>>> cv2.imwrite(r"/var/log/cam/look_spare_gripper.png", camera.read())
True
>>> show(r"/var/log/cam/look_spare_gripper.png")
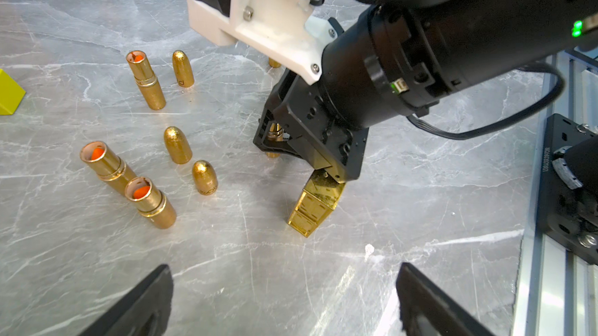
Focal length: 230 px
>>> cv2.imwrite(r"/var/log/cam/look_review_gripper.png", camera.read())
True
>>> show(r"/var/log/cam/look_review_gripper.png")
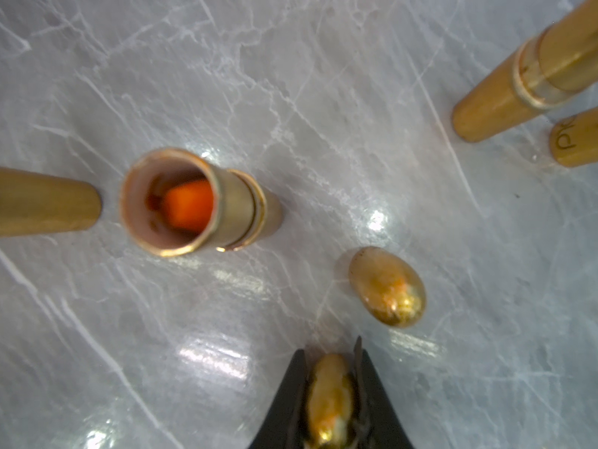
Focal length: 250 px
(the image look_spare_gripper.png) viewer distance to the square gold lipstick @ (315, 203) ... 155 mm
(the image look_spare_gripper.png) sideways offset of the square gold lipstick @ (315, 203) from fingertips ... right 19 mm
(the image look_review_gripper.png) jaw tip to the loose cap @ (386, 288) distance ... 47 mm
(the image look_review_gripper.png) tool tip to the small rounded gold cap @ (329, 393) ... 18 mm
